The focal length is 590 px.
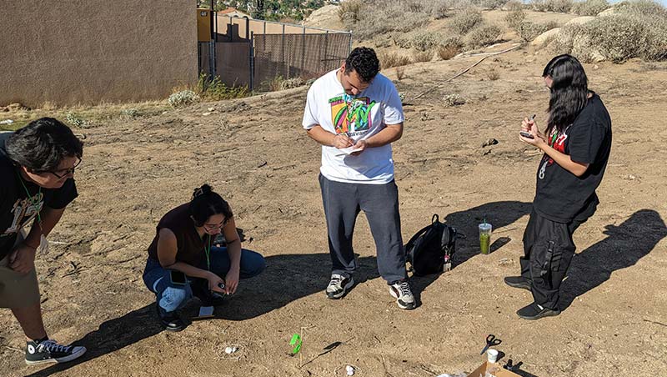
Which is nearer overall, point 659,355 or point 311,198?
point 659,355

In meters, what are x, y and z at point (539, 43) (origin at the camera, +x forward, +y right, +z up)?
(15.73, 5.54, 3.88)

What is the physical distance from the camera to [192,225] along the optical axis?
3.81m

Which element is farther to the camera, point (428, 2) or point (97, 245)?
point (428, 2)

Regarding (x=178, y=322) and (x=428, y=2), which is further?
(x=428, y=2)

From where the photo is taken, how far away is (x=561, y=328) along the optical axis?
3.96m

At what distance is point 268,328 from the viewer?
4035mm

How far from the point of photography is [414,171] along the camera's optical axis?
7754 millimetres

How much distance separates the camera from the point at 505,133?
29.2ft

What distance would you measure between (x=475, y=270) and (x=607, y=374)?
4.94 feet

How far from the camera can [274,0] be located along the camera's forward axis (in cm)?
7150

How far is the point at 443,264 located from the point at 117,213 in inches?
145

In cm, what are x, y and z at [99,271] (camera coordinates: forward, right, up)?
(491, -196, -70)

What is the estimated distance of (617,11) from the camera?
20078 millimetres

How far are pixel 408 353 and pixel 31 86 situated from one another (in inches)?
520

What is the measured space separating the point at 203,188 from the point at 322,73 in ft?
50.7

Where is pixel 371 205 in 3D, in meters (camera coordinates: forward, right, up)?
(4.11, 0.27, -0.12)

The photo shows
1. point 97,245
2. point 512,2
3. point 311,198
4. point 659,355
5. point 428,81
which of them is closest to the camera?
point 659,355

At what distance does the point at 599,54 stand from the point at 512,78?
2.32 meters

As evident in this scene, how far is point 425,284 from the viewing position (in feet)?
15.3

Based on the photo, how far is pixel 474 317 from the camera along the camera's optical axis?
4156 mm

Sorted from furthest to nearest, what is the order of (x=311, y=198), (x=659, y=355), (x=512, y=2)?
(x=512, y=2) > (x=311, y=198) > (x=659, y=355)

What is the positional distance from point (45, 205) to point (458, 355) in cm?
264
